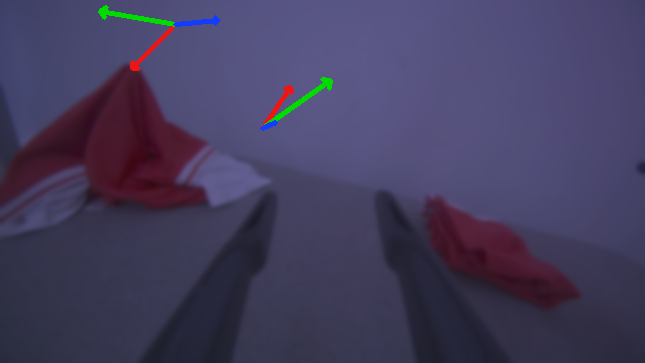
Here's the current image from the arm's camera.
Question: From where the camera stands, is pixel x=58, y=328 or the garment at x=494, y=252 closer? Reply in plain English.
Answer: Pixel x=58, y=328 is closer to the camera.

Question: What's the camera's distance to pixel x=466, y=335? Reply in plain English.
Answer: Close to 5.4 centimeters.

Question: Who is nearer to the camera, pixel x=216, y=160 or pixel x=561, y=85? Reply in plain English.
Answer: The nearer one is pixel x=216, y=160.

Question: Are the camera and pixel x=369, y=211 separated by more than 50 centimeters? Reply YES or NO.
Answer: NO

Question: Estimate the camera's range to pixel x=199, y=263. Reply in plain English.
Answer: Around 24.1 centimeters.

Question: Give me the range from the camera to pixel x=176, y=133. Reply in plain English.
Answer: Close to 33.4 centimeters.

